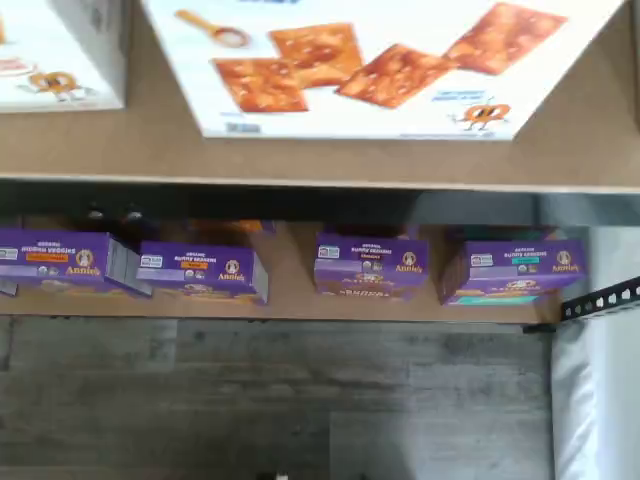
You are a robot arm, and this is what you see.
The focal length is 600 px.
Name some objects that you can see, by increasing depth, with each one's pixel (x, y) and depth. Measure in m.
purple snack box: [394, 268], 0.716 m
purple snack box: [236, 274], 0.716 m
purple snack box: [483, 273], 0.717 m
purple snack box: [54, 261], 0.718 m
purple snack box: [249, 226], 0.877 m

